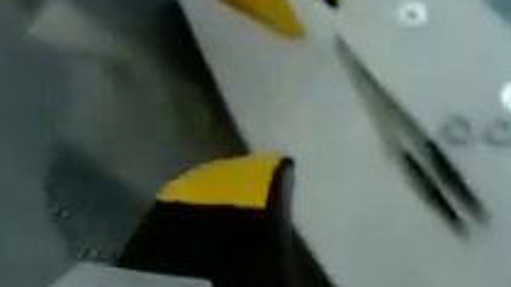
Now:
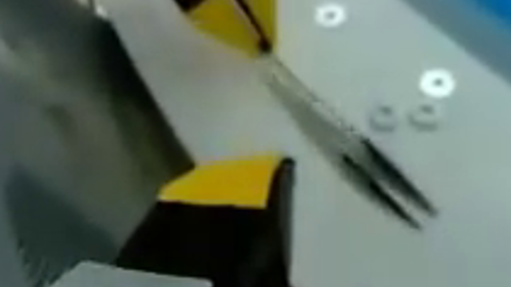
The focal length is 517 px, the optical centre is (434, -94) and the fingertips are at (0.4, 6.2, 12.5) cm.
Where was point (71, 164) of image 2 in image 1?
[132, 151]
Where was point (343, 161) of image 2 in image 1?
[406, 162]
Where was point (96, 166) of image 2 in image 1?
[157, 155]
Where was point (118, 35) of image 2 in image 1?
[187, 22]
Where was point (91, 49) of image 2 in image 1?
[156, 35]
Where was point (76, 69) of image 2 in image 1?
[141, 55]
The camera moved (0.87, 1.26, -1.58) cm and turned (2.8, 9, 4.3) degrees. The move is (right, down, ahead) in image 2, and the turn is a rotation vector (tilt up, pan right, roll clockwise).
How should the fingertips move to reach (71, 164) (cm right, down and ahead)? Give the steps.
Match in image 1: (132, 151)
Lens distortion: too large to triangulate
Estimated depth: about 17.3 cm
Right of the camera: about -16.7 cm
Down from the camera: about 11.9 cm
Offset = (right, down, depth) - fingertips = (-16.7, 11.9, 17.3) - (0.4, 6.2, 12.5) = (-17.1, 5.7, 4.8) cm
If I closed now, would that point be between the fingertips? no
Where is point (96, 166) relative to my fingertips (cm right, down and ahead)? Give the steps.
Match in image 1: (157, 155)
Lens distortion: too large to triangulate
Estimated depth: about 18.4 cm
Right of the camera: about -16.1 cm
Down from the camera: about 12.4 cm
Offset = (right, down, depth) - fingertips = (-16.1, 12.4, 18.4) - (0.4, 6.2, 12.5) = (-16.5, 6.2, 5.9) cm
If I closed now, would that point be between the fingertips? no
